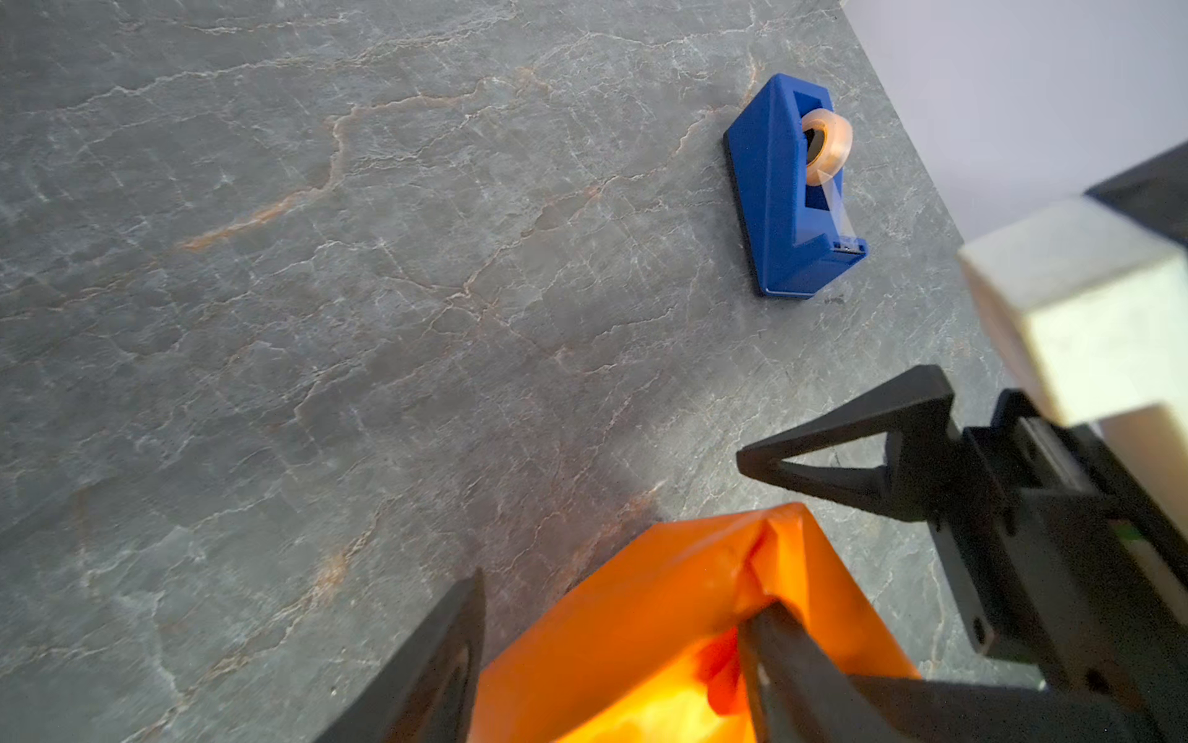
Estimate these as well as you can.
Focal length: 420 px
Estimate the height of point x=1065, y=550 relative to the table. 18.8 cm.
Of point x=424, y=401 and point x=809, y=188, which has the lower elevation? Point x=424, y=401.
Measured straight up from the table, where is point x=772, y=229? 3.1 cm.
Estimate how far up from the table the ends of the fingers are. 15.0 cm.
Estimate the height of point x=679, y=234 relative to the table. 0.0 cm.
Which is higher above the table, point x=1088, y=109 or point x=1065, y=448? Point x=1065, y=448.
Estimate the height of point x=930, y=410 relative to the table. 15.5 cm.
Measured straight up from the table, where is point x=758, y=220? 2.2 cm.
